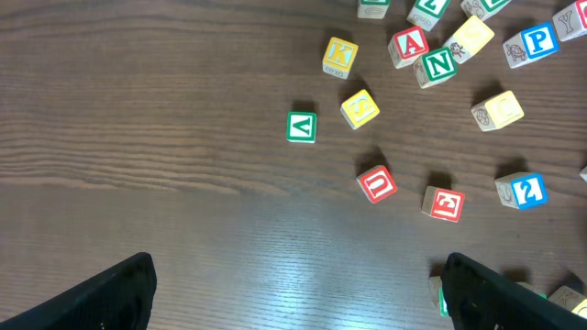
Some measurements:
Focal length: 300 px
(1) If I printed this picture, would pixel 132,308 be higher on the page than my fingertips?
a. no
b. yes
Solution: a
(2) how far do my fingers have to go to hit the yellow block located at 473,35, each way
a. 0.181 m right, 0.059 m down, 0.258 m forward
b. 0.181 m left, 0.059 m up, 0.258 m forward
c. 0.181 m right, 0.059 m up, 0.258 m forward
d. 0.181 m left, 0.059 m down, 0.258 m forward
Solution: c
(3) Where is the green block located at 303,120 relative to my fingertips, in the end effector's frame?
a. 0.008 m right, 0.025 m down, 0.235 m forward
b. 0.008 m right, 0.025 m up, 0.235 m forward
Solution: a
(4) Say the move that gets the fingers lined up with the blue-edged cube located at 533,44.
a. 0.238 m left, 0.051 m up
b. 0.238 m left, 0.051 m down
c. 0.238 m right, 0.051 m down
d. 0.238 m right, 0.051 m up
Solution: d
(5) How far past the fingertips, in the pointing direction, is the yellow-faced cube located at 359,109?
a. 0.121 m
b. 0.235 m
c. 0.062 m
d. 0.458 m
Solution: b
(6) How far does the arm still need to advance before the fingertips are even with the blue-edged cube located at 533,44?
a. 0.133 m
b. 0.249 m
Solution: b
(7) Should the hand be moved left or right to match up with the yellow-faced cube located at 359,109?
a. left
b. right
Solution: b
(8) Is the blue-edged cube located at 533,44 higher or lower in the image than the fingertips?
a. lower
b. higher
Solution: b
